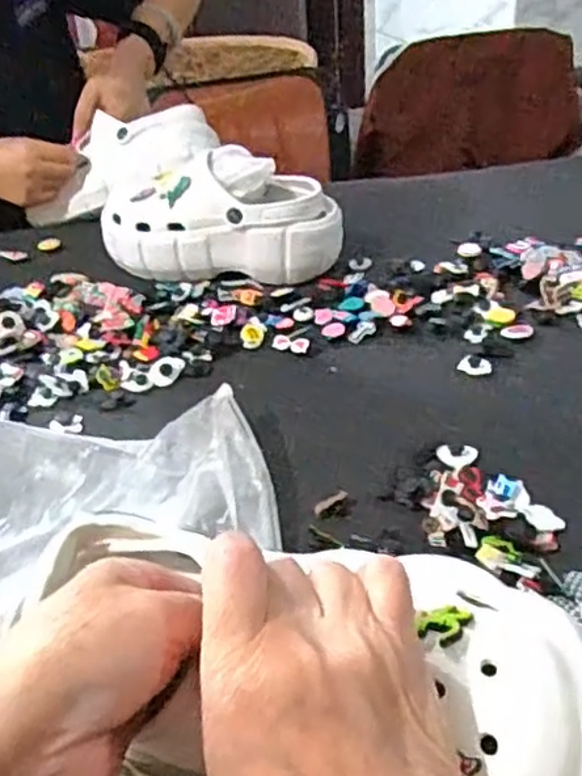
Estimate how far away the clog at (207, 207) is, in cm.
81.0
